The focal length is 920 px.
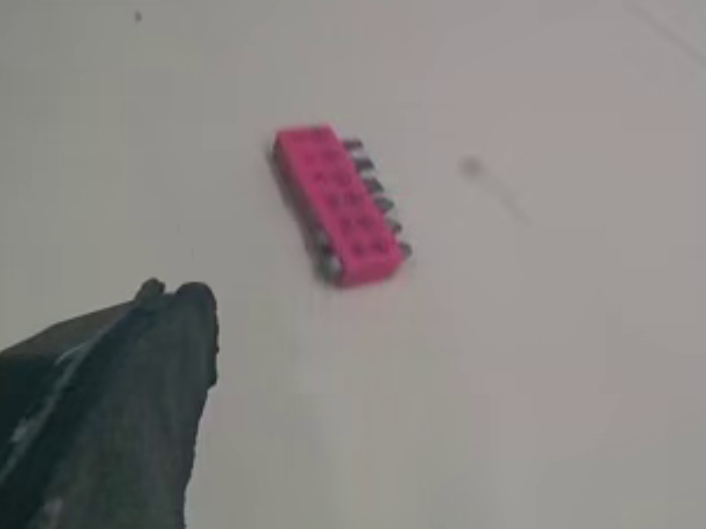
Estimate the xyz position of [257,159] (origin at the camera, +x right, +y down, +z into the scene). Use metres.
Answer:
(-0.024, -0.027, 0.237)

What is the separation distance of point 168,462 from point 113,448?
0.015 m

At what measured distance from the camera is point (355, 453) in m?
0.190

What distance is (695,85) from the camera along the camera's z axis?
1.087 feet

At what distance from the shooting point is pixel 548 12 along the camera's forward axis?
0.331 metres

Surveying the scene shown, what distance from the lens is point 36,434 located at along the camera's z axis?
0.067m

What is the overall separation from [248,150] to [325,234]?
0.121ft

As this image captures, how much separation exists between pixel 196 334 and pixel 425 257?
0.138 metres

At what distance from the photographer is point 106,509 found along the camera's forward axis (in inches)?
2.83

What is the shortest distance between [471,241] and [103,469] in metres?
0.176

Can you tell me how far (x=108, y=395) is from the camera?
7.3cm

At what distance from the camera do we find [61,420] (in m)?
0.069

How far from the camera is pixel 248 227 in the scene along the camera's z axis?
0.222 metres

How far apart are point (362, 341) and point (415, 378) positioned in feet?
0.048

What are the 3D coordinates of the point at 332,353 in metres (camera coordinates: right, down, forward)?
(-0.004, 0.019, 0.205)

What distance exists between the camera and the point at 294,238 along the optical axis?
8.78 inches

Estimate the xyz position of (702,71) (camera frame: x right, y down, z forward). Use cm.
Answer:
(13.6, -7.5, 33.9)
